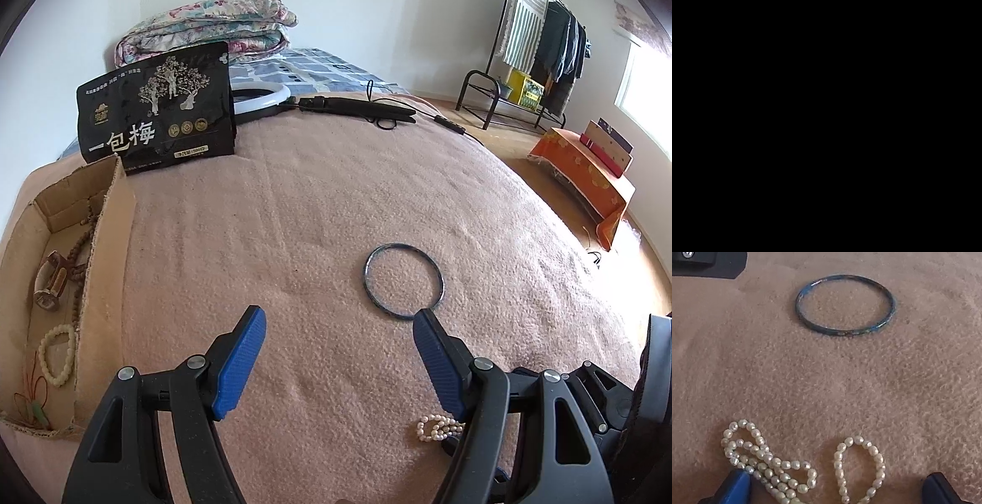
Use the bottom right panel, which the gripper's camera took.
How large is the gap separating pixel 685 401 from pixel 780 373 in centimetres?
5.9

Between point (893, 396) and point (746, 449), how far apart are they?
0.258ft

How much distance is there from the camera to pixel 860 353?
15.7 centimetres

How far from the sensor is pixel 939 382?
0.142 metres

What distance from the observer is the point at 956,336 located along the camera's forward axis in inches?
6.47

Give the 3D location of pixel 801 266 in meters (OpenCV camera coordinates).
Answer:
(-0.024, -0.102, 0.229)

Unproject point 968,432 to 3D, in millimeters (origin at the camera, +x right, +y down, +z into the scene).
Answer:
(72, 27, 121)

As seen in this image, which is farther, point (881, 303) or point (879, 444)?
point (881, 303)

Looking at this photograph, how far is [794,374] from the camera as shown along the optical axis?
0.148 meters

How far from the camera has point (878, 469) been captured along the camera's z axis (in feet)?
0.361

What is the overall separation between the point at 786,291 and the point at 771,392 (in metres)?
0.097

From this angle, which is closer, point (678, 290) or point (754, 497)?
point (754, 497)

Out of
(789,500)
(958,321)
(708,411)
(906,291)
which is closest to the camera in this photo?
(789,500)

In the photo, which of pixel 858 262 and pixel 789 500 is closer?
pixel 789 500

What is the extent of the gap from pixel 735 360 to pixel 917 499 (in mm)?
127

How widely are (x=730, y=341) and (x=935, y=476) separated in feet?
0.475

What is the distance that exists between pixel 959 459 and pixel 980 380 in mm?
55

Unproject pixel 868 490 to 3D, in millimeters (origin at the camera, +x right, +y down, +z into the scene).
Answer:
(18, 47, 105)

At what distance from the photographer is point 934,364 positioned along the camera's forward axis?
14.9cm

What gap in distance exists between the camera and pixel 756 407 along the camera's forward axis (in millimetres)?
135

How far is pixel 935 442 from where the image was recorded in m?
0.119

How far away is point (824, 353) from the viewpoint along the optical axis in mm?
157

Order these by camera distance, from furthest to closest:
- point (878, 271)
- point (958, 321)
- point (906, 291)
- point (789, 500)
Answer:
point (878, 271) → point (906, 291) → point (958, 321) → point (789, 500)
